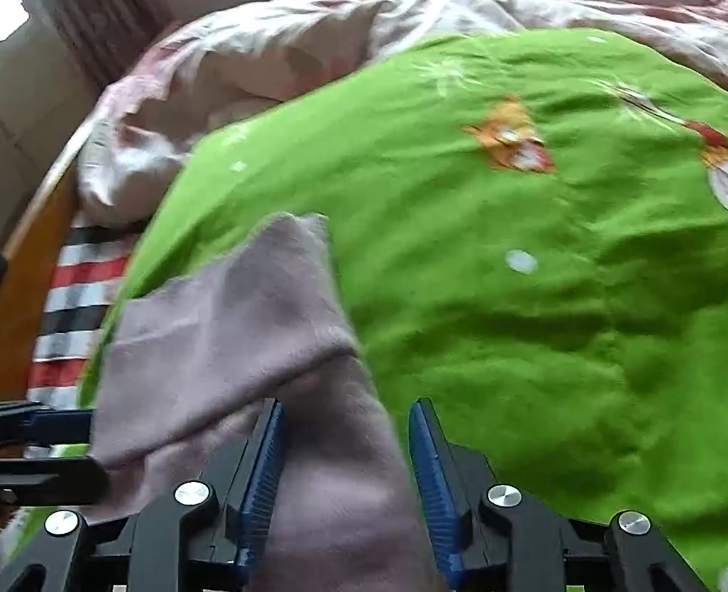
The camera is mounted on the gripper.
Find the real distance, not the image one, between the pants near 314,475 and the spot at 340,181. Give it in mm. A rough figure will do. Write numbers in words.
one hundred fifty-five millimetres
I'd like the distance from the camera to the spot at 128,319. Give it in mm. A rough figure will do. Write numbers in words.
two hundred eleven millimetres
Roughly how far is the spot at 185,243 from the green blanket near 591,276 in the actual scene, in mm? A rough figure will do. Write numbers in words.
two hundred twenty-seven millimetres
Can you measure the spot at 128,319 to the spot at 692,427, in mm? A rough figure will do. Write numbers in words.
two hundred sixty-one millimetres
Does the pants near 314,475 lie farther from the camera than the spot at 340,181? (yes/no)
no
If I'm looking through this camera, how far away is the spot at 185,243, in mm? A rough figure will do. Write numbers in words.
two hundred fifty-nine millimetres
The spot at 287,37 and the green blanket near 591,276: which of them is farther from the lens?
the spot at 287,37
